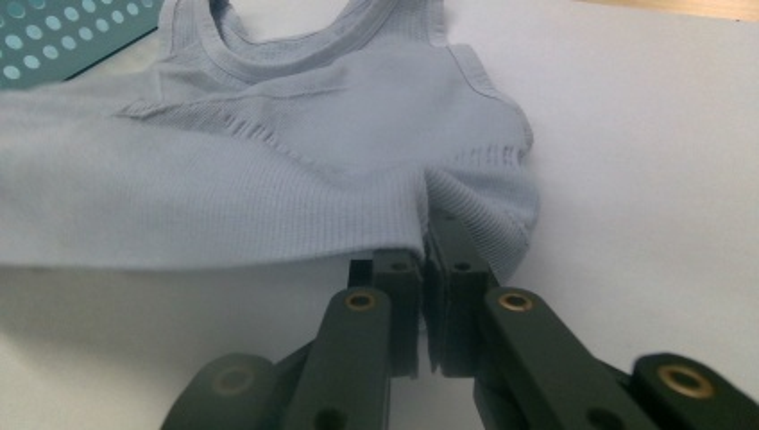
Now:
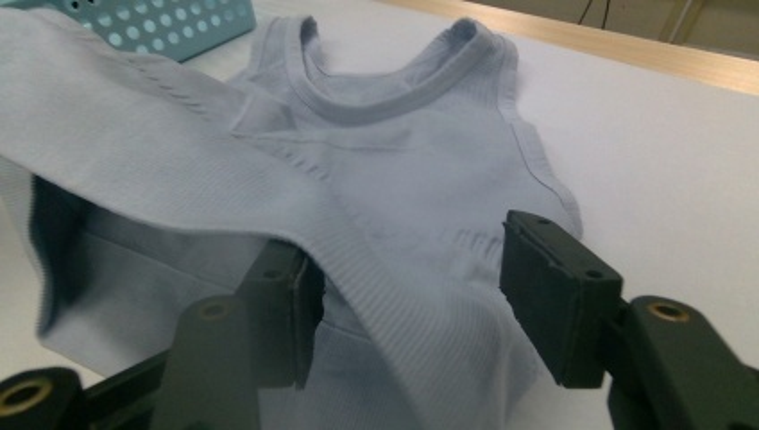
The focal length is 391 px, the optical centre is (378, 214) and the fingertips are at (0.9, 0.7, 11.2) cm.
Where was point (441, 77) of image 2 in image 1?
[367, 20]
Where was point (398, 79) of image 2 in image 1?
[328, 34]
